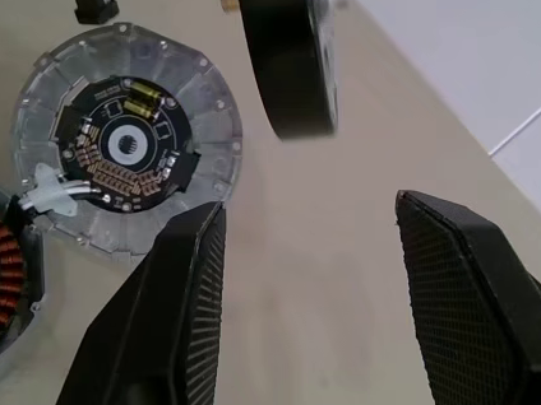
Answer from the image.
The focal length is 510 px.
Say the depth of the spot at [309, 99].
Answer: 11.6 cm.
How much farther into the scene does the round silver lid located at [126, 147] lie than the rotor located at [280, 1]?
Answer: 8.3 cm.
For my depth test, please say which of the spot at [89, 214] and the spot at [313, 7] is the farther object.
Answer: The spot at [89, 214].
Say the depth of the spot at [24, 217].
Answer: 19.0 cm.
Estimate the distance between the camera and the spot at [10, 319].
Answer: 17.5 cm.
